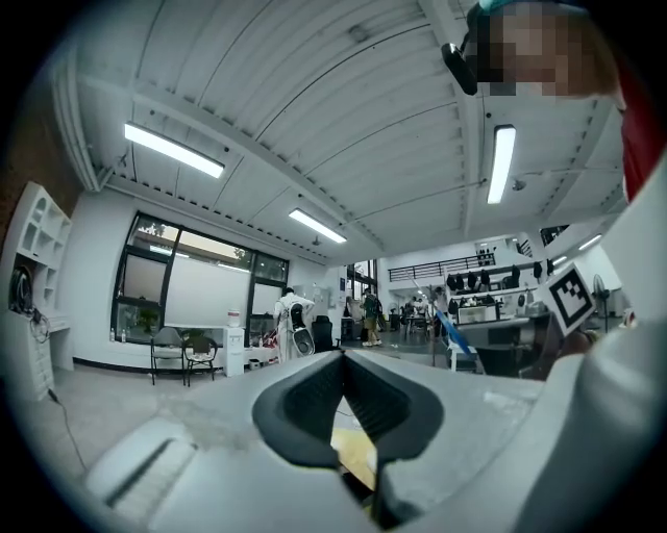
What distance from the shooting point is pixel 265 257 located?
348.6 centimetres

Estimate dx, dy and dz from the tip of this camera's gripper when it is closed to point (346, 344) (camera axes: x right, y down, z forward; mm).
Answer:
(269, 1908, 3729)

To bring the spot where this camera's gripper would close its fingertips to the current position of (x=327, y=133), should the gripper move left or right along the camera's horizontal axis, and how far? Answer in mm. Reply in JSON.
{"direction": "left", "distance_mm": 86}

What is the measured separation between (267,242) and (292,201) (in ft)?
4.475

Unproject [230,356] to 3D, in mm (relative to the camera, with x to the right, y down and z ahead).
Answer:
(-1678, 1407, 2041)

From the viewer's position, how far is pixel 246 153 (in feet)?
3.940

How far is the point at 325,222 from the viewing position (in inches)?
111.44

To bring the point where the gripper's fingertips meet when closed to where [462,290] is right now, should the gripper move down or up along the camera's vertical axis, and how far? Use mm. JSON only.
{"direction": "down", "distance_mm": 304}

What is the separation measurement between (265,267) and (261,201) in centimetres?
168.2

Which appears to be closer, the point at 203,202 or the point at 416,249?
the point at 203,202

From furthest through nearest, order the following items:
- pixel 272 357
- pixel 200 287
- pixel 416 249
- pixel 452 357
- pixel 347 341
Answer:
pixel 347 341
pixel 416 249
pixel 272 357
pixel 200 287
pixel 452 357

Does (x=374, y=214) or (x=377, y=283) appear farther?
(x=377, y=283)

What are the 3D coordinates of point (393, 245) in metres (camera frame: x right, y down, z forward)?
(1.344, -0.555, 3.517)

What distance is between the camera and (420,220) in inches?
102.39

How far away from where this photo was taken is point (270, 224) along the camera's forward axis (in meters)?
2.867

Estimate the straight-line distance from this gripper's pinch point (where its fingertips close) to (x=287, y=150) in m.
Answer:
1.920

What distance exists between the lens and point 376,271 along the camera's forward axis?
5.811 m

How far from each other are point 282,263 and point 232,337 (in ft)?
6.981

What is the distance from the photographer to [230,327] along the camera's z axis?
2242 millimetres

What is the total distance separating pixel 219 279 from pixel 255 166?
223.8 cm

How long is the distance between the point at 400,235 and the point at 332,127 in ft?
8.459

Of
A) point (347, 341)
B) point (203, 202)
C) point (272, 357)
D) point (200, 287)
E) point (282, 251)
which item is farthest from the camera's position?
point (347, 341)

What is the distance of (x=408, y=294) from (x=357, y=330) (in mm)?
2249

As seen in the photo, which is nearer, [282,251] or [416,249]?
[416,249]

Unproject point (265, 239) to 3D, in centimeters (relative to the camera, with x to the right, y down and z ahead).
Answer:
(-152.4, -62.6, 318.9)

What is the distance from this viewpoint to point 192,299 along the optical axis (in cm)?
218.9

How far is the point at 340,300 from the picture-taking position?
4.819m
